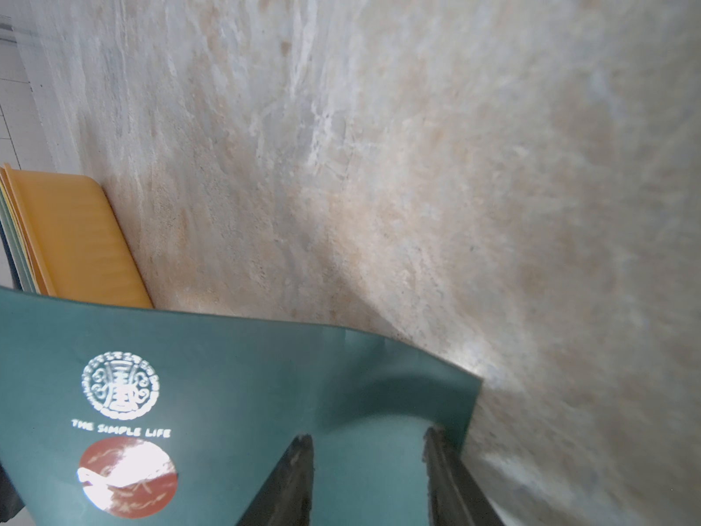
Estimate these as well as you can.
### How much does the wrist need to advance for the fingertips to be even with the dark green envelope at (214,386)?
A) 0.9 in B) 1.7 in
A)

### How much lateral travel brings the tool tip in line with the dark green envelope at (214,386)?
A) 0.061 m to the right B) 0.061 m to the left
B)

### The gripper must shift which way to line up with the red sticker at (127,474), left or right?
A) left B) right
A)

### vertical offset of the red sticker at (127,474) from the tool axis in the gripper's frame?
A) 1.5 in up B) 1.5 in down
B)

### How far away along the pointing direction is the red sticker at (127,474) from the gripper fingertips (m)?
0.013 m

